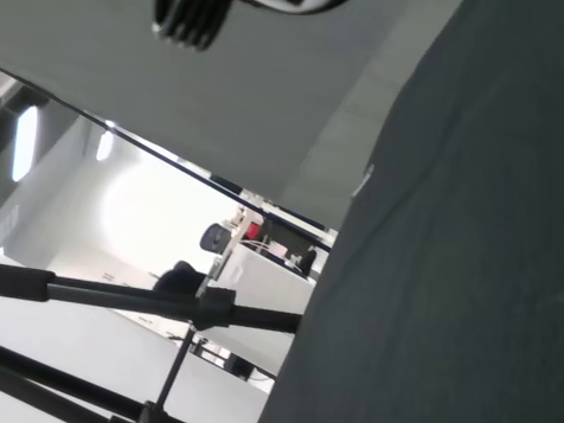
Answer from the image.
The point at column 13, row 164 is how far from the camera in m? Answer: approximately 7.69 meters
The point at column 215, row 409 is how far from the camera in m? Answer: approximately 2.56 meters
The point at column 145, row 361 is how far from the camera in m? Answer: approximately 2.50 meters
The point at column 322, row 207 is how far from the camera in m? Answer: approximately 2.04 meters
